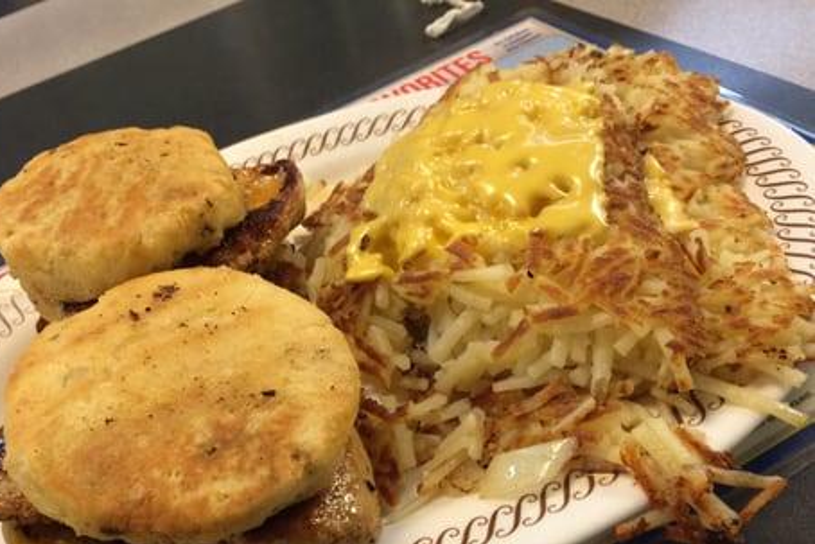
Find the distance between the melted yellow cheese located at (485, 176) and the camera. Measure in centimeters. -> 41 centimeters
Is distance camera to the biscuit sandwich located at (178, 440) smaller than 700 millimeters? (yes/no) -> Yes
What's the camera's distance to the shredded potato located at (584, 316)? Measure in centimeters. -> 38 centimeters
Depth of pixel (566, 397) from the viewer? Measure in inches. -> 15 inches
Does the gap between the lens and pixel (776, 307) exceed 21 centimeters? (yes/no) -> Yes
